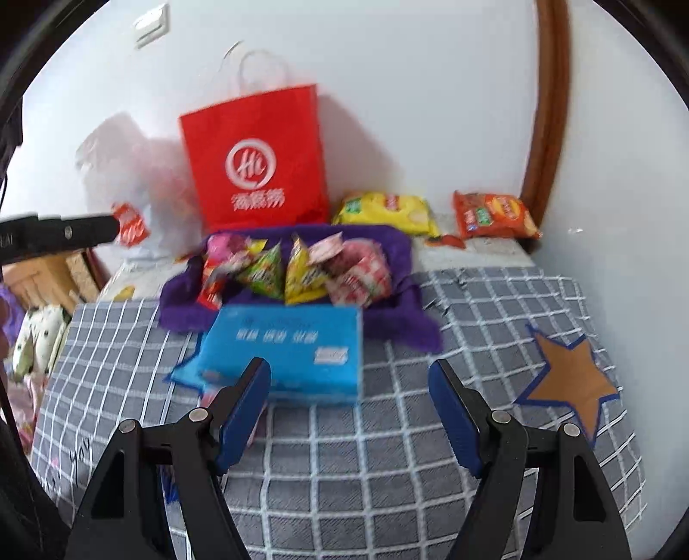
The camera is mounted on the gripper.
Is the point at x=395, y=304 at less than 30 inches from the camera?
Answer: Yes
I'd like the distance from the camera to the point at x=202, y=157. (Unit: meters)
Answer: 0.347 meters
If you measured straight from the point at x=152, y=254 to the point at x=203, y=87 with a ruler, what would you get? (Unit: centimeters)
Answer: 34.3 centimeters
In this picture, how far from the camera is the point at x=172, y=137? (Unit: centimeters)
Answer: 38.4 centimeters
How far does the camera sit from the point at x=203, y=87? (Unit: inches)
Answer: 12.8 inches
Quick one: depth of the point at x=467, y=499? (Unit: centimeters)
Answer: 15.7 centimeters
